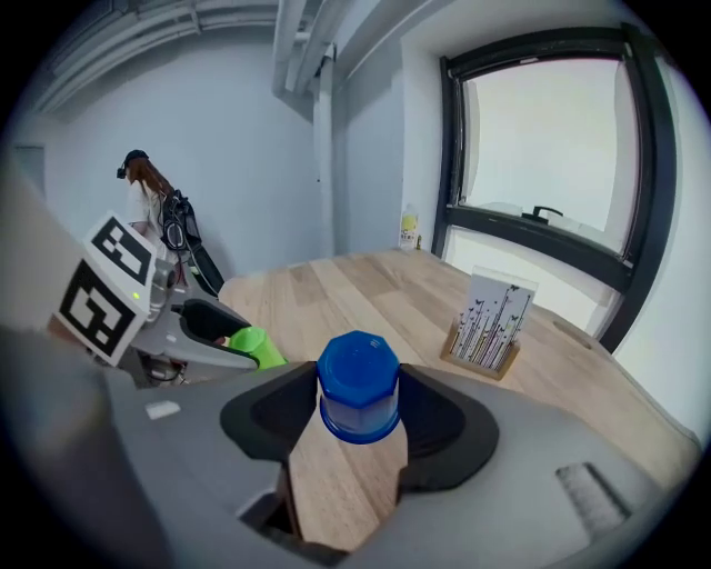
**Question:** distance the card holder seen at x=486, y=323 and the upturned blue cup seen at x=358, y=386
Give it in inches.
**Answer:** 8.3 inches.

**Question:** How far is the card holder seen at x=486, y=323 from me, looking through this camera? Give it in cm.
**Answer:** 19.6 centimeters.

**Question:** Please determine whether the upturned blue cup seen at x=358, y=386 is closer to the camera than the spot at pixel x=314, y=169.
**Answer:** Yes.

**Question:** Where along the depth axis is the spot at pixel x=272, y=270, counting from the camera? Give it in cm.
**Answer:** 55.2 centimeters.

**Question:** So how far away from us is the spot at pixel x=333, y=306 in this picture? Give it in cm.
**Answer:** 36.7 centimeters.

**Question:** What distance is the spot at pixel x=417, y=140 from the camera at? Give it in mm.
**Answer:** 609 millimeters.

